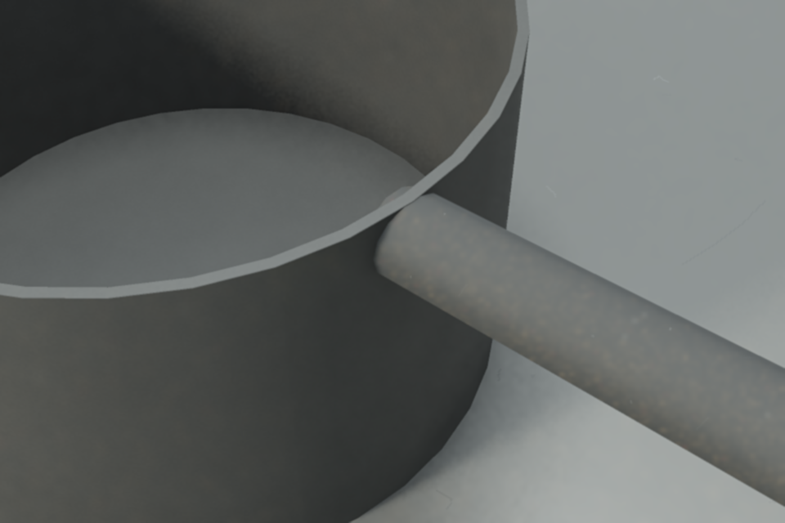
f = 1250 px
> I'm trying to figure out if the spot at pixel [43, 69] or the spot at pixel [440, 213] is closer to the camera. Which?
That would be the spot at pixel [440, 213].
> Which of the spot at pixel [71, 458] and the spot at pixel [45, 141] is at the greater distance from the camera?
I think the spot at pixel [45, 141].
> Identify the one closer to the camera: the spot at pixel [213, 233] or the spot at pixel [612, 403].
The spot at pixel [612, 403], by the look of it.
